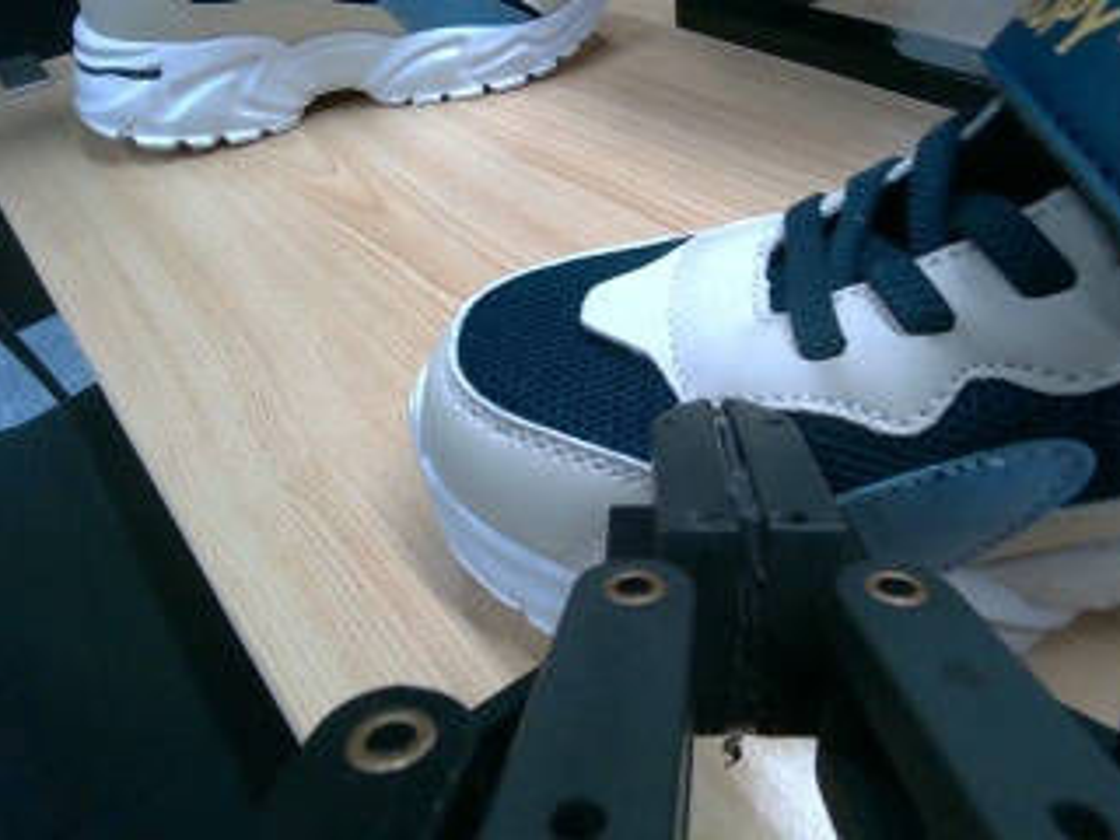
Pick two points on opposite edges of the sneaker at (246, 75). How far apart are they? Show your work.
Physical span ≈ 18.2 cm
Edge pixels: (75, 75), (544, 75)
Span in the image = 544 - 75 = 469 px
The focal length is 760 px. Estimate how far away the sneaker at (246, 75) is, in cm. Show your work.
Distance from the camera = focal length * physical span / span in the image = 760 * 18.2 / 469 = 29.5 cm
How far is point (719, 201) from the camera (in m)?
0.248
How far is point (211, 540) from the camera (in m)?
0.165
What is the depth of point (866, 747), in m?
0.065
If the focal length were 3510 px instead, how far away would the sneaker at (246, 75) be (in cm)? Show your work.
Distance from the camera = focal length * physical span / span in the image = 3510 * 18.2 / 469 = 136.2 cm
